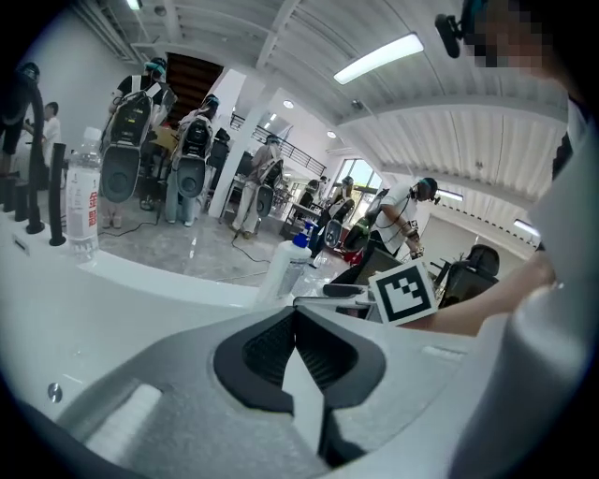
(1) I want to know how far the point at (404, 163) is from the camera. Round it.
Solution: Approximately 9 ft.
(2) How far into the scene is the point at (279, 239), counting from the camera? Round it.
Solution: Approximately 9 ft.
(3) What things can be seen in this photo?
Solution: There are two dark gripper jaws, a clear bottle with a red and white label, a white bottle with a blue top, a black and white square marker, and several people wearing gear on their backs.
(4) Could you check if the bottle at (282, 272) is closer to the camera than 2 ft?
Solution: Yes.
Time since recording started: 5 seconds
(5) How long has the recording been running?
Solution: 5 seconds.
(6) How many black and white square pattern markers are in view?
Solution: There is one black and white square marker.
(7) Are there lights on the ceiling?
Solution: Yes, there are lights on the ceiling.
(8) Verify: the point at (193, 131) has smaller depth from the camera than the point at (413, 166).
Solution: Yes.
